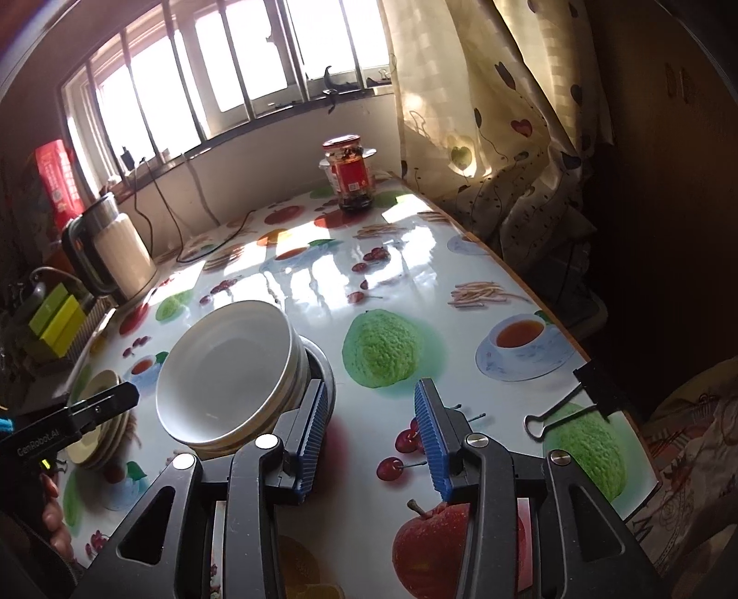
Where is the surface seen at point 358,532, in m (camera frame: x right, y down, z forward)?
(-0.007, 0.142, 0.142)

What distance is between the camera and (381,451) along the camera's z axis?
184mm

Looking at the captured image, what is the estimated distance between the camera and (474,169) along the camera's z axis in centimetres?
47.8

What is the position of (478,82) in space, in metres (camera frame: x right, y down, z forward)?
(0.234, -0.491, 0.420)

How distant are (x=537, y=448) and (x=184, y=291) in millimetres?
529

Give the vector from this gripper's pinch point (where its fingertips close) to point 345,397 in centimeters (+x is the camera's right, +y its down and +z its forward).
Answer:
(-2.0, 3.2, 9.3)

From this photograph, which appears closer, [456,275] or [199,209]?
[456,275]

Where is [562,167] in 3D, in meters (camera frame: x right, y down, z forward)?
(0.372, -0.280, 0.394)

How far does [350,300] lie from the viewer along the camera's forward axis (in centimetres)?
30.8

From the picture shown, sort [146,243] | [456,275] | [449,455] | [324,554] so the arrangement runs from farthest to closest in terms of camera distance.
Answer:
[146,243] > [456,275] > [324,554] > [449,455]

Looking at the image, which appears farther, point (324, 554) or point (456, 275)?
point (456, 275)

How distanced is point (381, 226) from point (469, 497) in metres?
0.404

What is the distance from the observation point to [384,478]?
16.9cm

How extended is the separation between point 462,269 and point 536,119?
1.391 feet

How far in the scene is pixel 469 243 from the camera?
339mm

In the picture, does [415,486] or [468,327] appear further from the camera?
[468,327]

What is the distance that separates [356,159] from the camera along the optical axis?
1.365 ft

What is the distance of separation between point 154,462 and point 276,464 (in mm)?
251

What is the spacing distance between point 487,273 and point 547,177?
339 millimetres

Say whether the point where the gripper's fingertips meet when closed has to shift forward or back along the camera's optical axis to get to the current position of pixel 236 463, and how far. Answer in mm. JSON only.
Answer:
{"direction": "back", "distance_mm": 66}

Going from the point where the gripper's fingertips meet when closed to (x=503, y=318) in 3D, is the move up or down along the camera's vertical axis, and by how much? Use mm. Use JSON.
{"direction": "up", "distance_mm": 32}

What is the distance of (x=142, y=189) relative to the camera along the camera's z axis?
0.535m

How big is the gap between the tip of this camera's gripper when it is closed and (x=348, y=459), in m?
0.089

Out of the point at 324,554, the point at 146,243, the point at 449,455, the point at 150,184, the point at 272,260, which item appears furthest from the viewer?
the point at 146,243

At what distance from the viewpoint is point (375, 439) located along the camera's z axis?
0.191 m

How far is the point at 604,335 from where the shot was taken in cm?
61.9

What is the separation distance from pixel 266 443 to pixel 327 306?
0.788 ft
